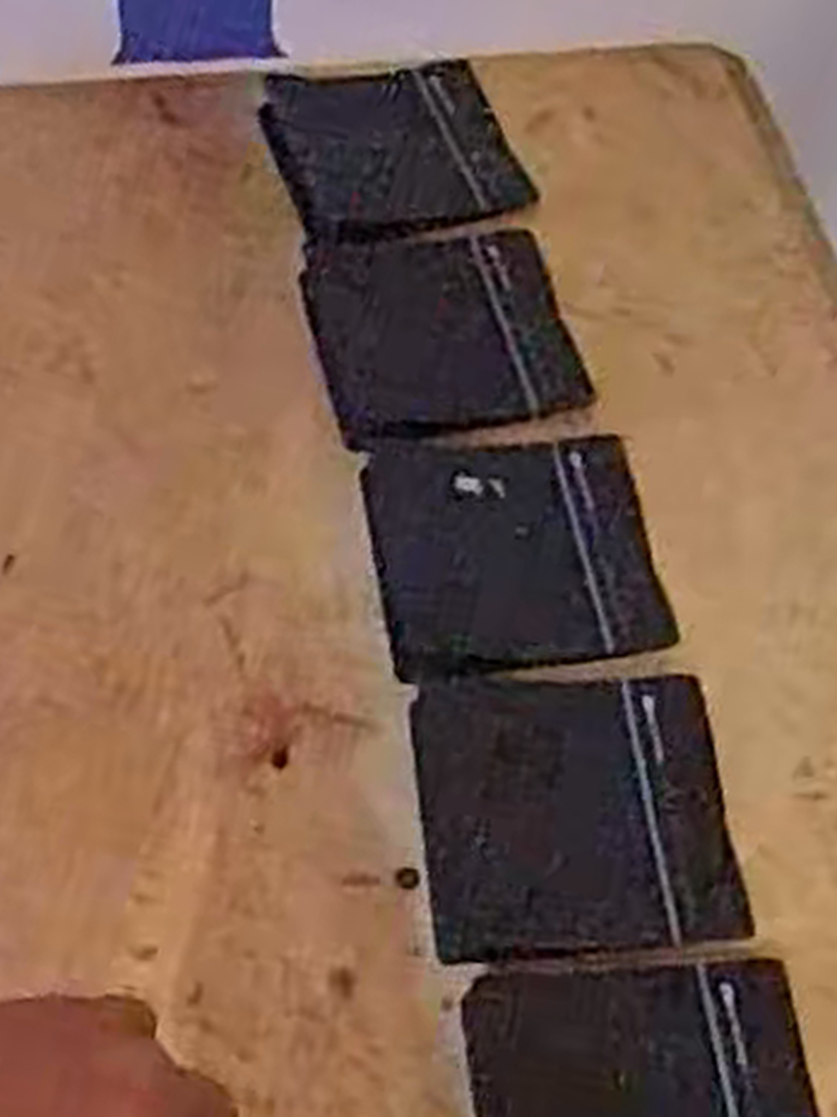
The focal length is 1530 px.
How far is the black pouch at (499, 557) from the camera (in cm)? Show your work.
Edge pixels: (374, 557), (652, 557)
Real span ≈ 14.5 cm
Span in pixels = 652 - 374 = 278 px
Distance from the camera = focal length * real span / span in pixels = 1530 * 14.5 / 278 = 79.8 cm
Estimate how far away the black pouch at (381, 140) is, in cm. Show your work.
Edge pixels: (273, 160), (507, 140)
Real span ≈ 14.6 cm
Span in pixels = sqrt((507 - 273)^2 + (160 - 140)^2) = 235 px
Distance from the camera = focal length * real span / span in pixels = 1530 * 14.6 / 235 = 95.1 cm
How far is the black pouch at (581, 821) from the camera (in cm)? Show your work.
Edge pixels: (420, 819), (724, 819)
Real span ≈ 14.4 cm
Span in pixels = 724 - 420 = 304 px
Distance from the camera = focal length * real span / span in pixels = 1530 * 14.4 / 304 = 72.5 cm
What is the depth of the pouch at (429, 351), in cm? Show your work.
Edge pixels: (316, 351), (560, 314)
Real span ≈ 14.3 cm
Span in pixels = sqrt((560 - 316)^2 + (351 - 314)^2) = 247 px
Distance from the camera = focal length * real span / span in pixels = 1530 * 14.3 / 247 = 88.6 cm
